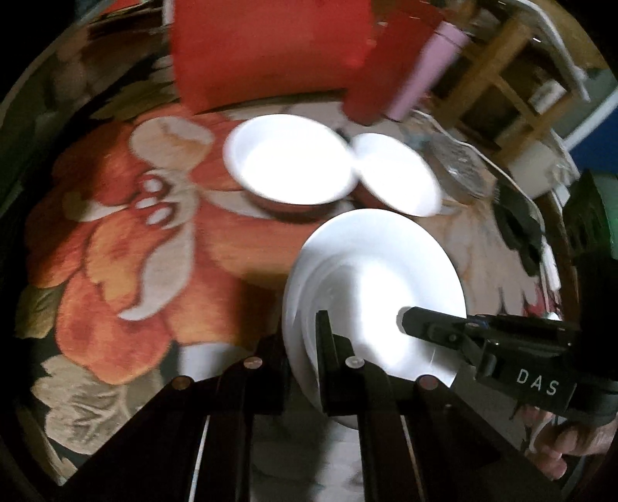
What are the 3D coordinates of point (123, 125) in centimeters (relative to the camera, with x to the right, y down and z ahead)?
(-23.1, -16.6, 19.6)

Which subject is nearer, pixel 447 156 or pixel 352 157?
pixel 352 157

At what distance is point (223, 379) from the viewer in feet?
0.223

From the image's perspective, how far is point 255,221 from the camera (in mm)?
206

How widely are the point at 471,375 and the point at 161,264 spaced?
1.174ft

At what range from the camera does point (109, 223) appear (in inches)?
6.29

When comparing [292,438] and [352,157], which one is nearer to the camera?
[292,438]

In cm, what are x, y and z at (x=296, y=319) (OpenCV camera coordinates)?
(-0.5, 2.5, 9.5)

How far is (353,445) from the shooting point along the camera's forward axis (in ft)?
0.517

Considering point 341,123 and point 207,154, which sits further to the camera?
point 341,123

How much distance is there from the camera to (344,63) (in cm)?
23.7

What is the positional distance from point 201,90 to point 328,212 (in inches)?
8.09

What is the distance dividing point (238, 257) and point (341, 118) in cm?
26.0

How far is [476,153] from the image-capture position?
1.509ft

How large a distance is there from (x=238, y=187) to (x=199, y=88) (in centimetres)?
13.7

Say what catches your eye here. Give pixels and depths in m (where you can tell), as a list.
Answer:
- metal grater (459, 165): 0.309 m
- pink bottle (428, 66)
- red cup (390, 66): 0.219 m
- red box (267, 50)

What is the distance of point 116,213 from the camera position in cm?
16.5

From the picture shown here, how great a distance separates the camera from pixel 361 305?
0.472 feet
